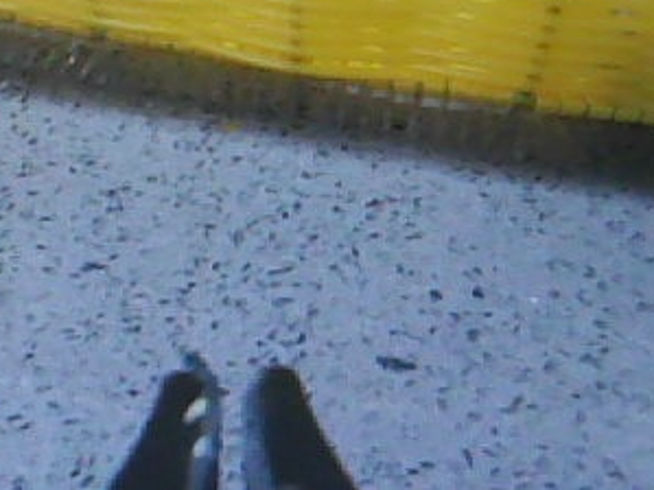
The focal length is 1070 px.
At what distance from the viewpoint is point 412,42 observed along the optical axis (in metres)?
0.21

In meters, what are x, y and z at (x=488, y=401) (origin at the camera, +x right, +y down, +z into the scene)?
(0.025, 0.024, 0.176)

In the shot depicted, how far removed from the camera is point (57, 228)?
0.20 m

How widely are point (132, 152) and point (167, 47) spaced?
0.125 feet

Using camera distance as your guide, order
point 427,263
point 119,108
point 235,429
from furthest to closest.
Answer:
point 119,108
point 427,263
point 235,429

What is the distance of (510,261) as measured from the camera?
0.20m

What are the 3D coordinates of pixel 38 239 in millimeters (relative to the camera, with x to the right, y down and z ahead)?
(-53, -1, 194)

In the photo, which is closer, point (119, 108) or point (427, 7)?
point (427, 7)

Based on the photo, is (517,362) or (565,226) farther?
(565,226)

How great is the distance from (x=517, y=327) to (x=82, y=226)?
80mm

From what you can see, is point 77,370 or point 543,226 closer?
point 77,370

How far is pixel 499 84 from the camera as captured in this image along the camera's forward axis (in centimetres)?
21.8

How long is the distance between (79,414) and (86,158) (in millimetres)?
64

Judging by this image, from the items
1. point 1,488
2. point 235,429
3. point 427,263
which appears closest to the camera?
point 235,429

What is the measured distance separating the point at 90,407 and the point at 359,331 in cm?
4.7

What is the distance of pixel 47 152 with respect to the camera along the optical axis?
0.698 ft

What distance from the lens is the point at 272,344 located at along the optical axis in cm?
18.1

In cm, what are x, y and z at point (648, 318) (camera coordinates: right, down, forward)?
(5.4, 1.2, 19.2)

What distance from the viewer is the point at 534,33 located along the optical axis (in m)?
0.20

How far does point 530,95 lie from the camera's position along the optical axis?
22.0 centimetres

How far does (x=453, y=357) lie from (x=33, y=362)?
0.227ft

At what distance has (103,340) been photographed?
178 millimetres

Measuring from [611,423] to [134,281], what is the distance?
82 mm
